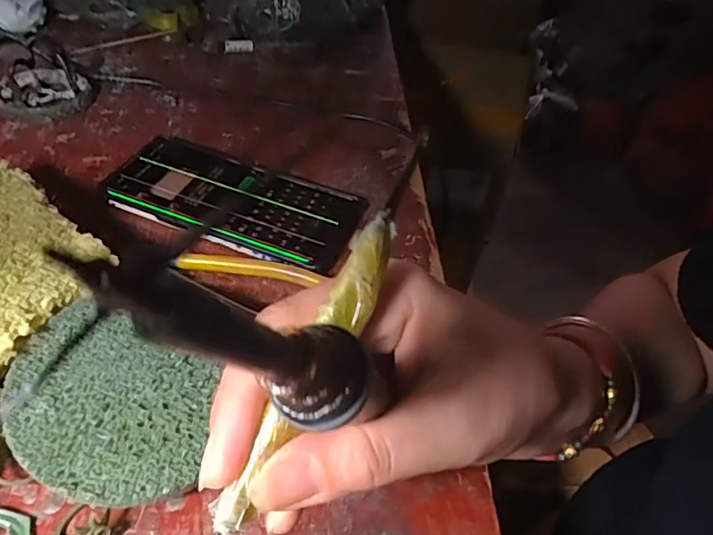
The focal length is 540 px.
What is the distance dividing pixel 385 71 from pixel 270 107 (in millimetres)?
144

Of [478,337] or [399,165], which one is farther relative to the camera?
[399,165]

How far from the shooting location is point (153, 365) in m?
0.252

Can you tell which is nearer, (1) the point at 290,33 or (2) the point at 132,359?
(2) the point at 132,359

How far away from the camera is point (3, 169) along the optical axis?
31.9 cm

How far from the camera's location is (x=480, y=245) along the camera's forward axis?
3.293ft

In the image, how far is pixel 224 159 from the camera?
1.325 feet

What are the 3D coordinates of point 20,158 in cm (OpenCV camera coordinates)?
(-24.4, -7.9, 39.1)

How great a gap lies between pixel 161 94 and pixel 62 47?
0.451 feet

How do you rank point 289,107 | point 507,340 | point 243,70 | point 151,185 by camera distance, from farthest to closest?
point 243,70 → point 289,107 → point 151,185 → point 507,340

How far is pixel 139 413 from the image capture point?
0.773 ft

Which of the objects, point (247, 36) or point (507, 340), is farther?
point (247, 36)

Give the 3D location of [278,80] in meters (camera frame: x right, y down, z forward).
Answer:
(-0.075, -0.179, 0.514)

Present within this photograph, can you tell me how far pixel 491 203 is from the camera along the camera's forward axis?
0.936 metres

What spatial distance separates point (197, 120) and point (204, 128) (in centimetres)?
1.5

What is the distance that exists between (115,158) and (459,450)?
347mm

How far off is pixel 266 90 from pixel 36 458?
0.374 meters

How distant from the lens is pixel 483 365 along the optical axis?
0.172 m

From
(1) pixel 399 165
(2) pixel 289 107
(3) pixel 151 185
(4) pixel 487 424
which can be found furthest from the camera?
(2) pixel 289 107

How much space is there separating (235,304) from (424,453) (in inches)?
7.09

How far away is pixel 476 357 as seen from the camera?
174mm

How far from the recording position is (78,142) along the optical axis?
0.408m

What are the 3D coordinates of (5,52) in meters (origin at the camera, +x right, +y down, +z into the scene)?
(-0.320, -0.197, 0.493)
